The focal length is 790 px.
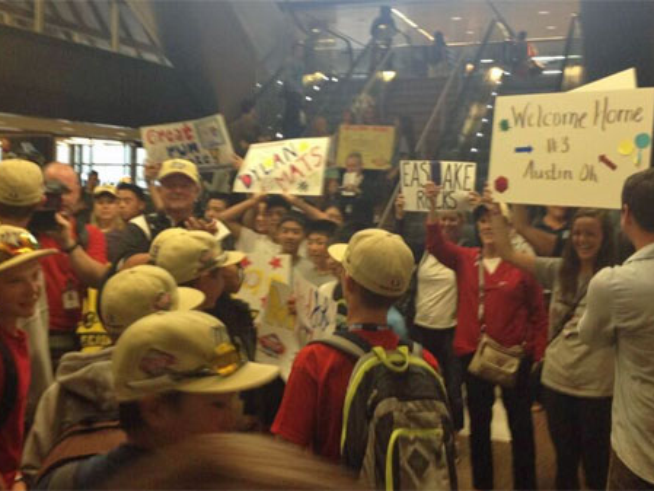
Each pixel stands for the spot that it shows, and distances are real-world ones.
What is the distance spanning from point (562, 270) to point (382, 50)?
1041 cm

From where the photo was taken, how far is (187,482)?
72 cm

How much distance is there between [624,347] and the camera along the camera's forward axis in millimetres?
2731

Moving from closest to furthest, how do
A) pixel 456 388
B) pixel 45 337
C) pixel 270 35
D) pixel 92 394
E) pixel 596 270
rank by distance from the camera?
pixel 92 394, pixel 45 337, pixel 596 270, pixel 456 388, pixel 270 35

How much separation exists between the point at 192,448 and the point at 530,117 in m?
3.61

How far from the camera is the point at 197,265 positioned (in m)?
2.94

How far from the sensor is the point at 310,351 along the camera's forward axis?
2.37m

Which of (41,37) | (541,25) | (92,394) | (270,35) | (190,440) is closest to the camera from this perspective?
(190,440)

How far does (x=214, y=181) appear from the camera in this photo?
968cm

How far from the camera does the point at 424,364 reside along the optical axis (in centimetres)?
230

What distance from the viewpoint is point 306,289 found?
12.0ft

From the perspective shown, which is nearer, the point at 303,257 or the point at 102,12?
the point at 303,257

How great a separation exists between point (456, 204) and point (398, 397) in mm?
3666

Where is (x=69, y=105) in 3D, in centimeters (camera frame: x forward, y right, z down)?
(1275, -418, -227)

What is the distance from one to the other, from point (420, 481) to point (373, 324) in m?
0.51

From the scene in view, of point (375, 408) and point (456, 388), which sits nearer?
point (375, 408)

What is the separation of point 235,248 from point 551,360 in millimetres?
1988

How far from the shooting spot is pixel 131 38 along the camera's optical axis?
14.5 metres

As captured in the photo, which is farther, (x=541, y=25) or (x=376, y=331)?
(x=541, y=25)

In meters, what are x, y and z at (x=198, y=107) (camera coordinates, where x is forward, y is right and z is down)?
(14.98, -2.44, -2.63)

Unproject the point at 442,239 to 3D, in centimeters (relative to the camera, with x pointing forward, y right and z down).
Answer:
(474, 69, -3)

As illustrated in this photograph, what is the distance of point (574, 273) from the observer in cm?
409

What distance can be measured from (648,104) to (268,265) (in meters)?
2.12
